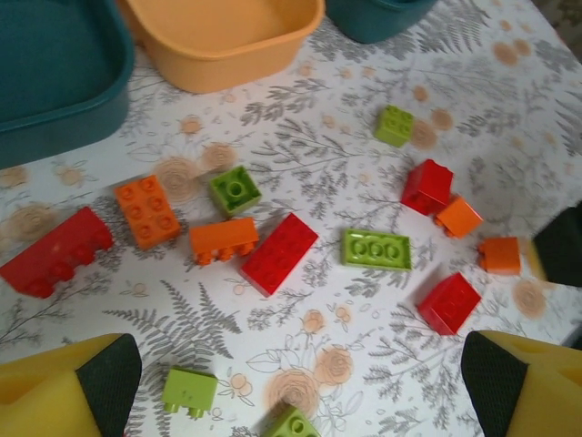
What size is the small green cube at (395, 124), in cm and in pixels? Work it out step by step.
Physical size ≈ 3.6 cm
Edge pixels: (388, 143), (402, 110)
Size in pixels = √((402 − 388)² + (143 − 110)²) = 36 px
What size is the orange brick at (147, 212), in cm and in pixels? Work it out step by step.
Physical size ≈ 4.9 cm
Edge pixels: (134, 182), (161, 241)
Size in pixels = √((161 − 134)² + (241 − 182)²) = 65 px
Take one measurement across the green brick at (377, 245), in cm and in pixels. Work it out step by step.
Physical size ≈ 3.2 cm
Edge pixels: (375, 268), (379, 232)
Size in pixels = √((379 − 375)² + (268 − 232)²) = 36 px
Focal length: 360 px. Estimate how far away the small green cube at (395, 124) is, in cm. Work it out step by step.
Depth = focal length × physical size / size in pixels = 360 × 3.6 / 36 = 36.0 cm
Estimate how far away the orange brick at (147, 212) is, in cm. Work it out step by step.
Depth = focal length × physical size / size in pixels = 360 × 4.9 / 65 = 27.1 cm
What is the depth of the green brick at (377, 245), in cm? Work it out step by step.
Depth = focal length × physical size / size in pixels = 360 × 3.2 / 36 = 32.0 cm
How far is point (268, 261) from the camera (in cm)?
27.4
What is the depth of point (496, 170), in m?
0.40
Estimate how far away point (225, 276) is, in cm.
28.0
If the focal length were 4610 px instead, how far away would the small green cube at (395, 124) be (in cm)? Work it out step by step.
Depth = focal length × physical size / size in pixels = 4610 × 3.6 / 36 = 461.0 cm
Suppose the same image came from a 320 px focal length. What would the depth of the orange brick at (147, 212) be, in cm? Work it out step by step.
Depth = focal length × physical size / size in pixels = 320 × 4.9 / 65 = 24.1 cm
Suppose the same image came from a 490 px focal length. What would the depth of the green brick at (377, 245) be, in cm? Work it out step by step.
Depth = focal length × physical size / size in pixels = 490 × 3.2 / 36 = 43.6 cm
